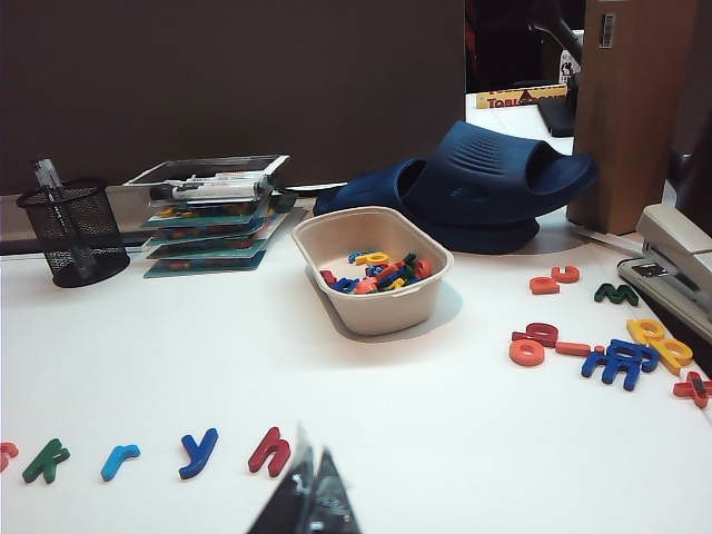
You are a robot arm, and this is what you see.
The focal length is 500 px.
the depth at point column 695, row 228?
15.1 in

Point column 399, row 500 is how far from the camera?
10.8 in

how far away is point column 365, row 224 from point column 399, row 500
12.5 in

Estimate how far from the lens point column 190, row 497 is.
11.4 in

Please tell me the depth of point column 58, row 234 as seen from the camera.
21.4 in

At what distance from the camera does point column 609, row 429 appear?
11.8 in

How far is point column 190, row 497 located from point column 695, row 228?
15.6 in

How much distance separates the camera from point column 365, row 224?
21.2 in

